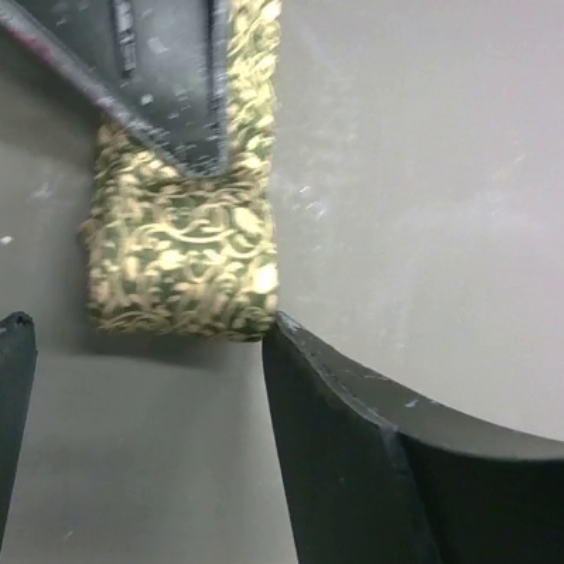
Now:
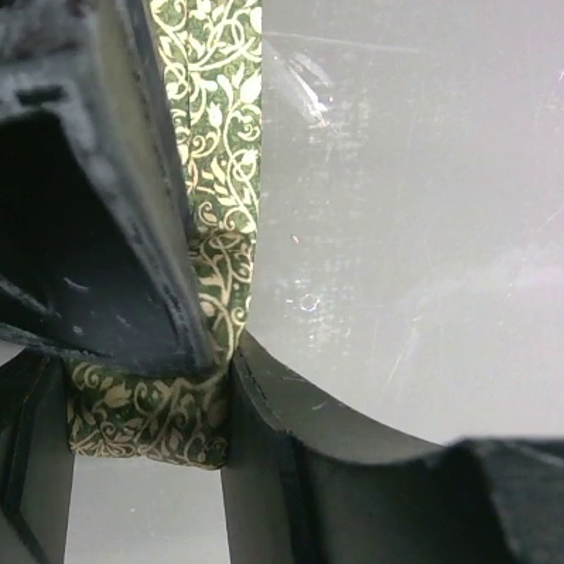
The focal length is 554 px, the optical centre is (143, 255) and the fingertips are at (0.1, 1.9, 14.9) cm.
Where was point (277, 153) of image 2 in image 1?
[289, 75]
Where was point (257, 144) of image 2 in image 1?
[275, 52]
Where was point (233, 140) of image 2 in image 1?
[256, 44]
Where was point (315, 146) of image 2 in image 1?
[318, 75]
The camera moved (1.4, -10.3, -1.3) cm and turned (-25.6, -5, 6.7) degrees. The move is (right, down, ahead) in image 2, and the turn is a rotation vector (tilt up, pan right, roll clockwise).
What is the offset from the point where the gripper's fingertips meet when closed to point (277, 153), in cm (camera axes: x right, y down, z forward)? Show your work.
Match in image 1: (289, 75)
Lens distortion: small
Corrected for the turn = (289, 75) rotated by (25.6, 5, -6.7) degrees = (352, -314)
Shift in y = -314 − 153 = -467 px
Pixels from centre = -314 − 255 = -569 px
Depth = (focal length × move down − pixels from centre × move ahead) ÷ shift = (554 × (-10.3) − (-569) × (-1.3)) ÷ (-467) = (-5706.2 − 739.7) ÷ (-467) = -6445.9 ÷ (-467) = 13.8 cm
Right of the camera = (x − centre x) × depth ÷ focal length = (277 − 143) × 13.8 ÷ 554 = 3.3 cm
Down from the camera = (y − centre y) × depth ÷ focal length = (153 − 255) × 13.8 ÷ 554 = -2.5 cm
From the fingertips = (right, down, depth) − fingertips = (3.3, -2.5, 13.8) − (0.1, 1.9, 14.9) = (3.2, -4.4, -1.1) cm
Between the fingers? no
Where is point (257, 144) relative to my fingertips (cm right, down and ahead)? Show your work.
Match in image 1: (275, 52)
Lens distortion: small
Corrected for the turn = (275, 52) rotated by (25.6, 5, -6.7) degrees = (333, -353)
Shift in y = -353 − 144 = -497 px
Pixels from centre = -353 − 255 = -608 px
Depth = (focal length × move down − pixels from centre × move ahead) ÷ shift = (554 × (-10.3) − (-608) × (-1.3)) ÷ (-497) = (-5706.2 − 790.4) ÷ (-497) = -6496.6 ÷ (-497) = 13.1 cm
Right of the camera = (x − centre x) × depth ÷ focal length = (257 − 143) × 13.1 ÷ 554 = 2.7 cm
Down from the camera = (y − centre y) × depth ÷ focal length = (144 − 255) × 13.1 ÷ 554 = -2.6 cm
From the fingertips = (right, down, depth) − fingertips = (2.7, -2.6, 13.1) − (0.1, 1.9, 14.9) = (2.6, -4.5, -1.8) cm
Between the fingers? no
